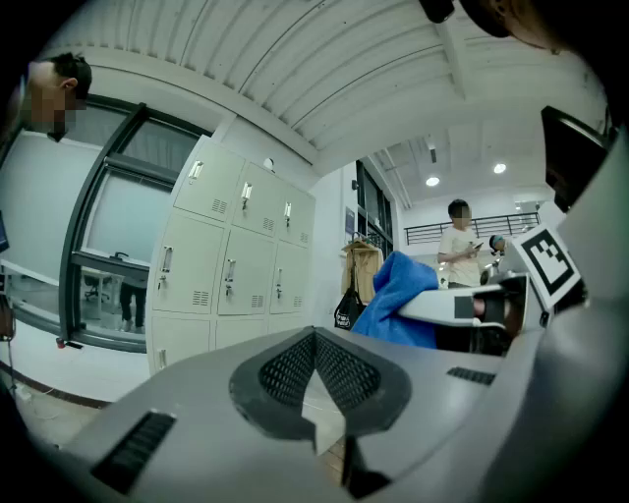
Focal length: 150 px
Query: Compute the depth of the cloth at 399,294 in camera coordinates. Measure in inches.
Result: 4.6 inches.
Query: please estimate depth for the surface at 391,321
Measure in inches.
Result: 4.3 inches.
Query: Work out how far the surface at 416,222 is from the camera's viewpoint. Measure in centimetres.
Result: 569.6 centimetres.
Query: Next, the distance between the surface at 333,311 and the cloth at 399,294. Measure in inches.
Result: 83.8 inches.
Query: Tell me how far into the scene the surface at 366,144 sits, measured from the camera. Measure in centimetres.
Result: 148.1 centimetres.
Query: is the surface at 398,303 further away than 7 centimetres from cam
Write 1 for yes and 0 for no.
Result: 1
